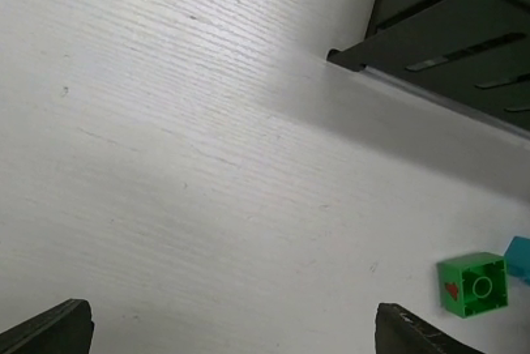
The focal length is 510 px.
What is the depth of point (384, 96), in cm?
29.2
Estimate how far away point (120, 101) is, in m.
0.262
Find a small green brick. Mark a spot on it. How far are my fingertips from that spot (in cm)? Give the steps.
Where the fingertips would meet: pixel (230, 313), depth: about 14.9 cm
Small green brick: pixel (471, 280), depth: about 30.5 cm
Ahead = object depth - fingertip depth = 30.5 - 14.9 = 15.6 cm
Right of the fingertips: about 13.9 cm
Down from the fingertips: about -0.2 cm
Total distance = sqrt(ahead^2 + right^2 + down^2) = sqrt(15.6^2 + 13.9^2 + (-0.2)^2) = 20.9 cm
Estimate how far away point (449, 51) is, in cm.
21.6
